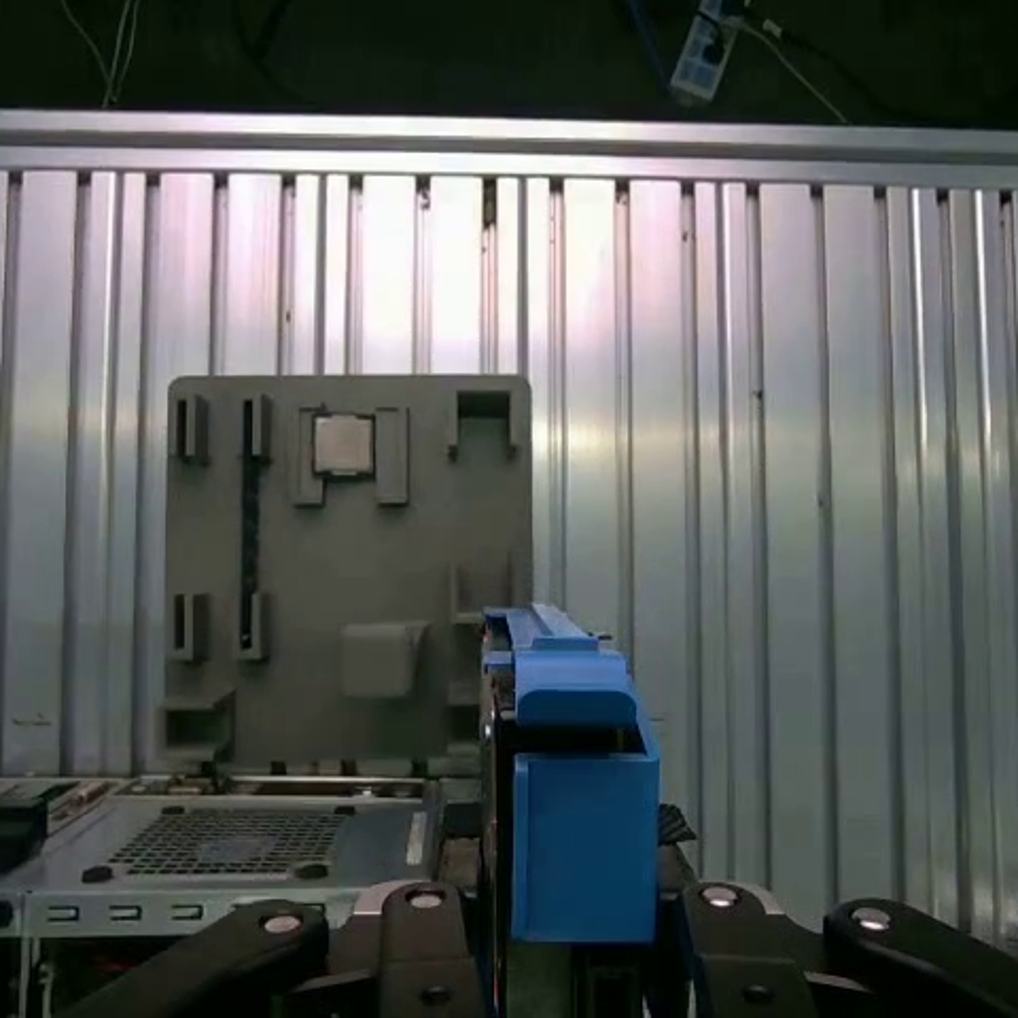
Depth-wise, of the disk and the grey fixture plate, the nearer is the disk.
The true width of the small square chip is 3.3 cm.
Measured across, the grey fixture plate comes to 20.5 cm.
